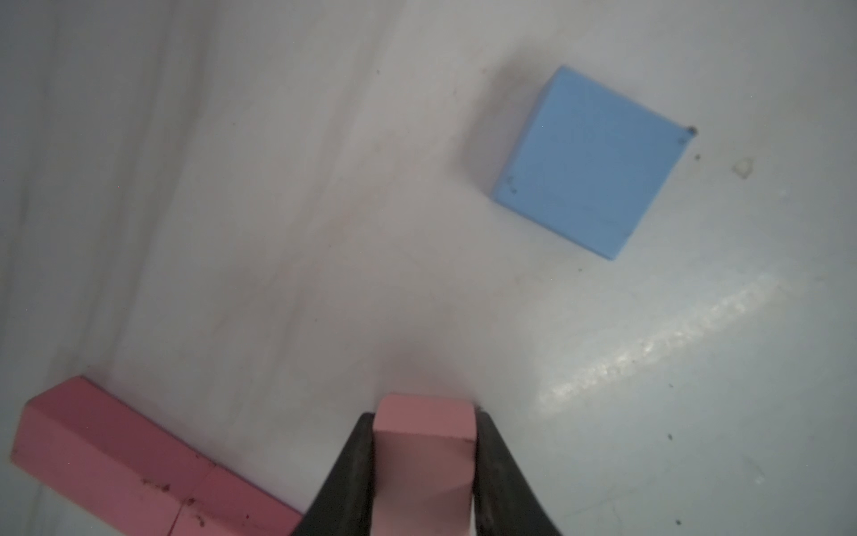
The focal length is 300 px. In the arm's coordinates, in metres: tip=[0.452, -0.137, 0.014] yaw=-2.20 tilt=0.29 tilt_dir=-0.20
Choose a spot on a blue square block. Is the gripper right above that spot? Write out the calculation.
Blue square block: at (589, 162)
Where the gripper would land: (425, 431)
Gap right in the image ≈ 0.037 m
Gap up in the image ≈ 0.075 m
Image right, in the arm's axes = (cos(yaw), sin(yaw)) = (cos(-2.20), sin(-2.20)) = (-0.589, -0.808)
Image up, in the arm's axes = (-sin(yaw), cos(yaw)) = (0.808, -0.589)
Move = gap right × image right + gap up × image up = 0.037 × (-0.589, -0.808) + 0.075 × (0.808, -0.589) = (0.039, -0.074) m
Goal = tip + move = (0.452, -0.137) + (0.039, -0.074) = (0.491, -0.211) m
Distance to move = √(0.039² + (-0.074)²) = 0.084 m
Lined up (within 0.02 m)? 0.084 ≥ 0.02, so no
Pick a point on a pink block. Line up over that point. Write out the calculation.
Pink block: at (424, 454)
Where the gripper would land: (425, 431)
Gap right in the image ≈ 0.002 m
Gap up in the image ≈ 0.003 m
Image right, in the arm's axes = (cos(yaw), sin(yaw)) = (cos(-2.20), sin(-2.20)) = (-0.589, -0.808)
Image up, in the arm's axes = (-sin(yaw), cos(yaw)) = (0.808, -0.589)
Move = gap right × image right + gap up × image up = 0.002 × (-0.589, -0.808) + 0.003 × (0.808, -0.589) = (0.001, -0.003) m
Goal = tip + move = (0.452, -0.137) + (0.001, -0.003) = (0.453, -0.140) m
Distance to move = √(0.001² + (-0.003)²) = 0.003 m
Lined up to begin with (within 0.02 m)? 0.003 < 0.02, so yes
